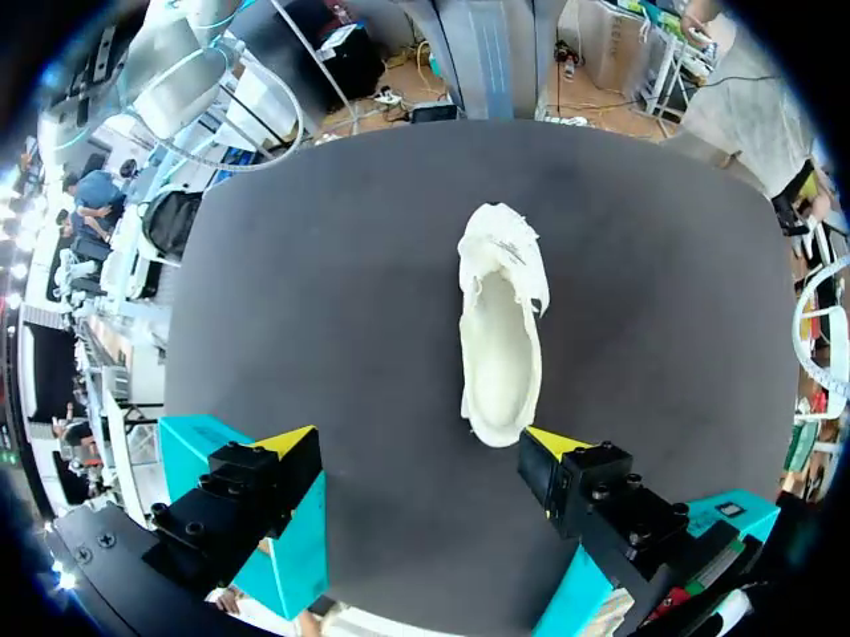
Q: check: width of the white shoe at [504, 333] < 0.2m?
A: Yes.
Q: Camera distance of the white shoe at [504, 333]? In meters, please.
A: 0.270
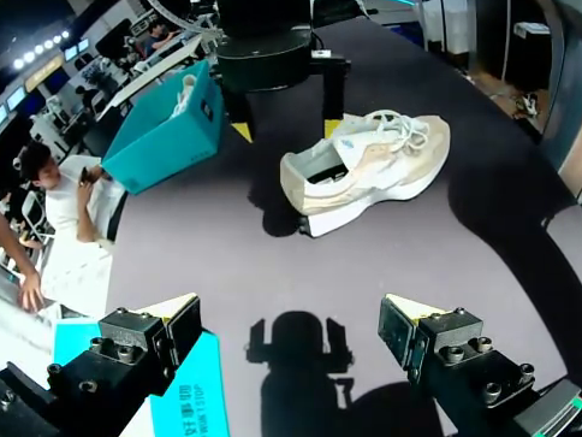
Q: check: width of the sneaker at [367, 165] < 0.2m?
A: Yes.
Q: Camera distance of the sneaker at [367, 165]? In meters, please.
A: 0.300
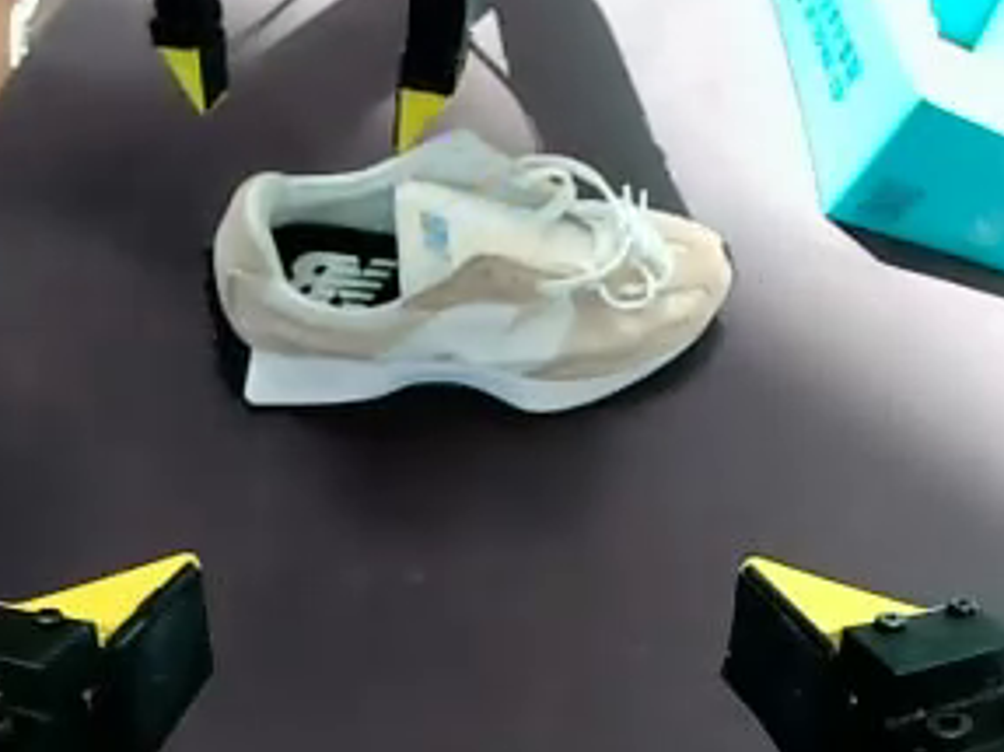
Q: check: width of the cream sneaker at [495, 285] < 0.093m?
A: No.
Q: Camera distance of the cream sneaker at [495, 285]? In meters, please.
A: 0.322
